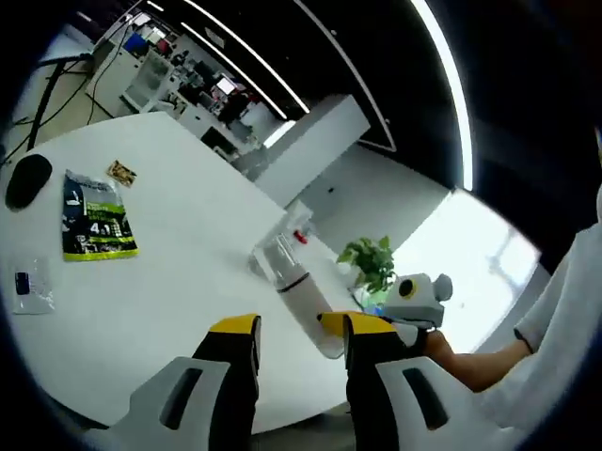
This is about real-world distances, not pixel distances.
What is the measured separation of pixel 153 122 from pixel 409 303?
913mm

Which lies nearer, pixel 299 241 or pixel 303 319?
pixel 303 319

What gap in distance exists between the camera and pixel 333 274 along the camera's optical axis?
3.472 ft

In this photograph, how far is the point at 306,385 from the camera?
0.255 metres

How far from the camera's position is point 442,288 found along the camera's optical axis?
202 millimetres

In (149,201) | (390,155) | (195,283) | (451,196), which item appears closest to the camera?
(195,283)

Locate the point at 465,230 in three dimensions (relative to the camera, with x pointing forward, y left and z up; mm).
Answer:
(1929, -2044, -62)

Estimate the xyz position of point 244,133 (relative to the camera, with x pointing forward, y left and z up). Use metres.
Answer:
(3.241, 1.094, 1.672)

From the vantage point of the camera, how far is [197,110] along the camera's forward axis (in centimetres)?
176.6

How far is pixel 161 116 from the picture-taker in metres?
0.627

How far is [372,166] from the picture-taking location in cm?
338.5

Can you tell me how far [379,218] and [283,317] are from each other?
8.830 feet

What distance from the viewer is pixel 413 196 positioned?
8.656 ft

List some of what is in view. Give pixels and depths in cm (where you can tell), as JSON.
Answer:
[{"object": "flat green-and-black printed sachet", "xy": [94, 218]}, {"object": "small gold packet", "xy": [121, 173]}, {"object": "clear plastic pouch", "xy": [30, 284]}, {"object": "wide white round table", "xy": [179, 282], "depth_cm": 23.4}]

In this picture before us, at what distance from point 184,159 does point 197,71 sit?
16.619 ft

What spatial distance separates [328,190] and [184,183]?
3336 millimetres

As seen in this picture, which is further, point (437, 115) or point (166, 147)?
point (437, 115)

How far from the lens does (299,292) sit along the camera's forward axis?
14.8 centimetres
